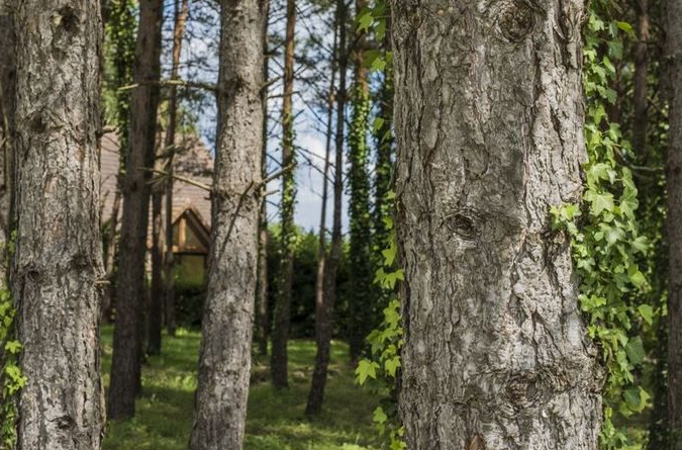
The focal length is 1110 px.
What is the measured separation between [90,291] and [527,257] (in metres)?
3.75

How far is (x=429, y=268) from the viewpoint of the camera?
3.12 metres

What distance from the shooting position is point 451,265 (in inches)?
121

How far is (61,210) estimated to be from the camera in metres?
6.17

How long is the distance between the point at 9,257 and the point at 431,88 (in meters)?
4.04

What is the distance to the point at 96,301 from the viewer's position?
6.38 metres

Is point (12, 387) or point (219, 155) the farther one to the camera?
point (219, 155)

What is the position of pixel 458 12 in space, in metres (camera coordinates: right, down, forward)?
(0.32, -0.59, 3.08)

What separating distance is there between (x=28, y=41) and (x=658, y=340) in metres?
8.68

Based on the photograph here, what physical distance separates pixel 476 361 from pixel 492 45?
2.84 ft

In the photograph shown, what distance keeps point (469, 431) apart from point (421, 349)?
257 millimetres

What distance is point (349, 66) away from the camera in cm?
1999

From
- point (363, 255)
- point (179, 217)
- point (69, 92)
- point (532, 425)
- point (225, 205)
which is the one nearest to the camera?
point (532, 425)

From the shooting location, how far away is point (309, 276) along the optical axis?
31.0m

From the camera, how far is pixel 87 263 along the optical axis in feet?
20.4

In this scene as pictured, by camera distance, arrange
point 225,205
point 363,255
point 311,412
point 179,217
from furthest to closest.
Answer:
1. point 179,217
2. point 363,255
3. point 311,412
4. point 225,205

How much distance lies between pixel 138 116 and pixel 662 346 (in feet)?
22.4

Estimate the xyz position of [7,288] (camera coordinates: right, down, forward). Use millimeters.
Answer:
(-1987, 382, 6504)

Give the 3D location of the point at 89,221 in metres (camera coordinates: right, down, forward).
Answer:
(-1.44, -0.02, 6.27)

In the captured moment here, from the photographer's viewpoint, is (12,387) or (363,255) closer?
(12,387)

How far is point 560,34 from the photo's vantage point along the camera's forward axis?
123 inches

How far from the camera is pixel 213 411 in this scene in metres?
9.21

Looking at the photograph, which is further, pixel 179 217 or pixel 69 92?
pixel 179 217
